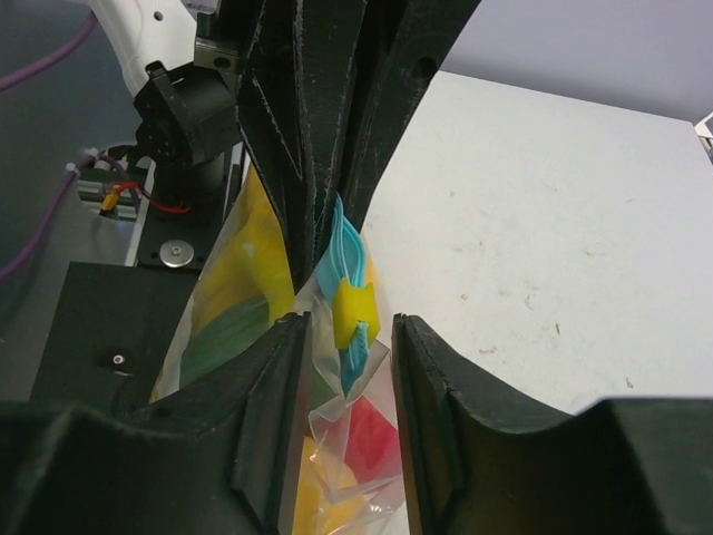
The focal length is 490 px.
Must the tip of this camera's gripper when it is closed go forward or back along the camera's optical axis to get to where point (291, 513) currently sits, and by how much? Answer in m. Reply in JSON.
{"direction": "back", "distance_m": 0.023}

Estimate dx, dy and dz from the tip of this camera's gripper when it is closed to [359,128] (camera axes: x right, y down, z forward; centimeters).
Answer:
(0.2, -6.0, -0.5)

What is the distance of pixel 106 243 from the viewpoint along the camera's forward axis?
44.2 cm

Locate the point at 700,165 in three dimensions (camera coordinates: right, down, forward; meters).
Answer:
(0.532, -0.158, 0.736)

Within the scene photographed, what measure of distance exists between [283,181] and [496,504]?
0.429 ft

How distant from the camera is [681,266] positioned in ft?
2.016

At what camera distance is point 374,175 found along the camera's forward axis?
0.153 m

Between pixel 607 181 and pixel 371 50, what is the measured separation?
631 mm

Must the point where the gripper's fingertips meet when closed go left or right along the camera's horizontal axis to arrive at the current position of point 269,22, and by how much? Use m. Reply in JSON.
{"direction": "left", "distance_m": 0.025}

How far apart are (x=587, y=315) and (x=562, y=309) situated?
0.032 m

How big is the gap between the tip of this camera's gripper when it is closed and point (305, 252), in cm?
2.8

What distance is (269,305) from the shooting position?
19.4cm

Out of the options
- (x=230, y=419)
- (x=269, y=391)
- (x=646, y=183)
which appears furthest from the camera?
(x=646, y=183)

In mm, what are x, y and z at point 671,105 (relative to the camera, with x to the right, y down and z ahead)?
(520, -268, 786)

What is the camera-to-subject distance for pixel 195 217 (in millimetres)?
469

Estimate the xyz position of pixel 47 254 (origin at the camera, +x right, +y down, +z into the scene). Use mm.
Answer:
(-272, -11, 424)

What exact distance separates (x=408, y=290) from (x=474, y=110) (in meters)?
0.313

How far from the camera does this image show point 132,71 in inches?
14.19

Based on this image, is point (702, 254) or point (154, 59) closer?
point (154, 59)

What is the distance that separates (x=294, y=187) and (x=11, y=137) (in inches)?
18.03

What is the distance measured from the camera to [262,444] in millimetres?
88

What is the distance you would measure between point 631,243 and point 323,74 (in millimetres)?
602

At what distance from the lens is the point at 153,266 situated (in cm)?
43.9

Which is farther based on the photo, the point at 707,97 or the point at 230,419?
the point at 707,97

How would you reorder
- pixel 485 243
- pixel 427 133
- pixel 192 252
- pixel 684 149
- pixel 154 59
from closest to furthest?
pixel 154 59, pixel 192 252, pixel 485 243, pixel 427 133, pixel 684 149

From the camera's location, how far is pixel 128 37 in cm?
34.9

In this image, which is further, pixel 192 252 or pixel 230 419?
pixel 192 252
